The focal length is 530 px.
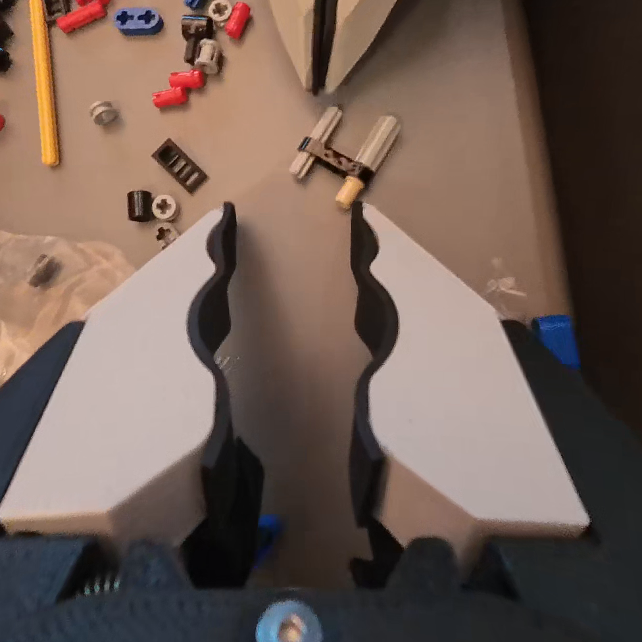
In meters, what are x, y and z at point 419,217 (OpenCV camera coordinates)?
(0.028, -0.031, 0.151)

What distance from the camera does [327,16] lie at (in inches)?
4.97

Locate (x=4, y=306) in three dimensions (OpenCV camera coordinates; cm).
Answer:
(-9.7, -0.6, 15.6)

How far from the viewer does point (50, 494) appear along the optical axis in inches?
2.61

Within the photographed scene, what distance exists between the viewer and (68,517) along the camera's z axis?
0.064 m

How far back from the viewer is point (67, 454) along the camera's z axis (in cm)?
7.1

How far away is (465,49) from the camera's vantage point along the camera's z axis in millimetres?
152

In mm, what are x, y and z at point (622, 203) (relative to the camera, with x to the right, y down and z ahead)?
(73, -30, 132)

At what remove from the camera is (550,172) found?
14.9 cm

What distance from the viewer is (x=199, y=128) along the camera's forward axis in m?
0.157

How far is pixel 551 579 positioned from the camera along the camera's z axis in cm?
6.2

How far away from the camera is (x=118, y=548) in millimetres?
65
